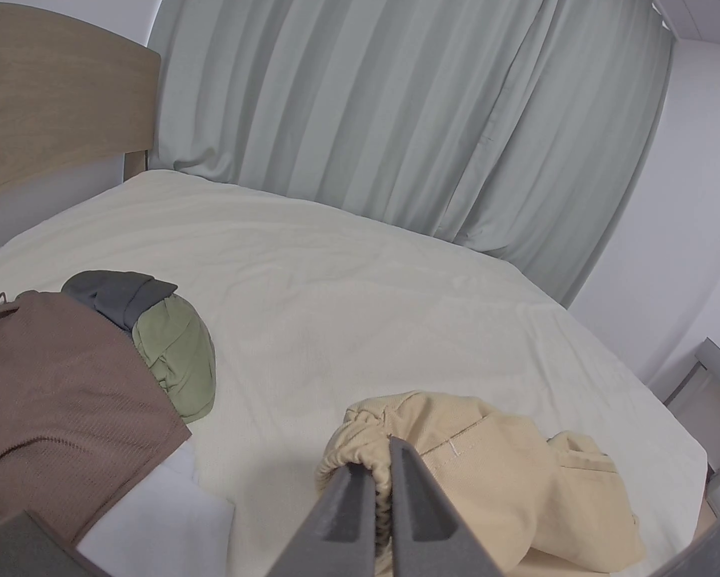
Input: I need the depth offset of point (181, 164) relative to point (614, 361), please. A rough figure will do.
Output: 0.21 meters
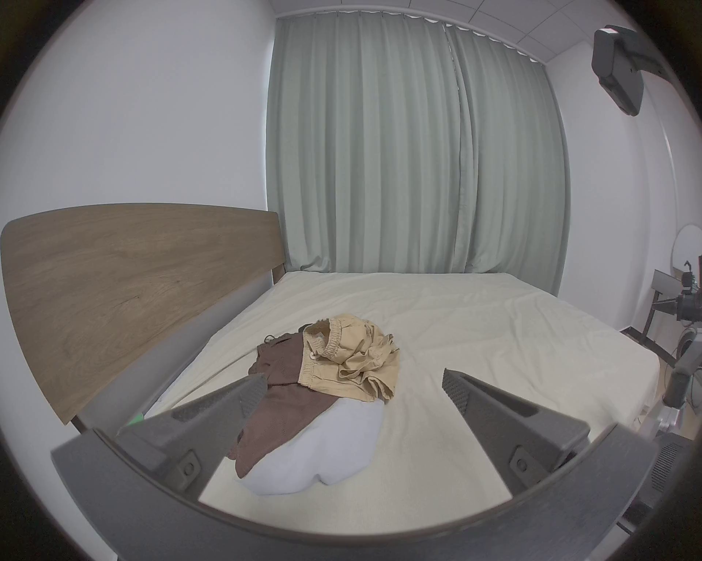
Input: I need the depth offset of point (270, 198) relative to point (275, 437), please. A rough figure will do.
Output: 1.04 meters
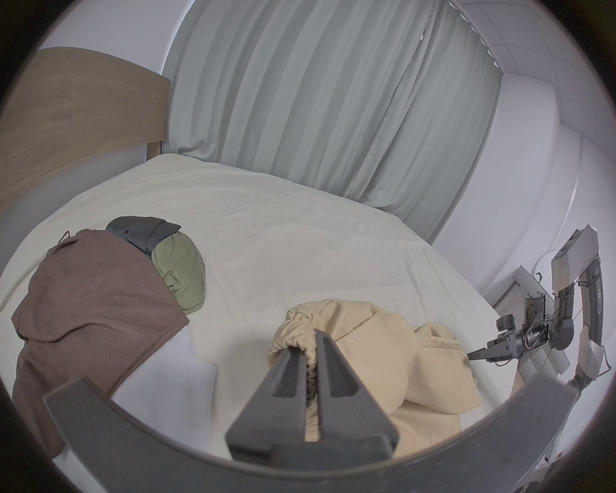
Input: I need the depth offset of point (421, 170) relative to point (247, 136), please. A rough figure will do.
Output: 0.35 meters
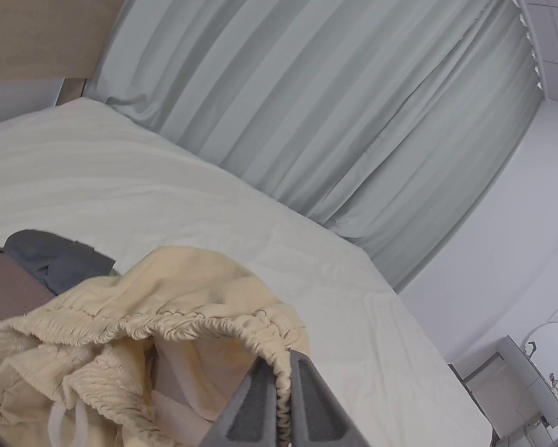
Input: I need the depth offset of point (487, 236) relative to point (275, 125), please. A rough figure will do.
Output: 0.50 meters
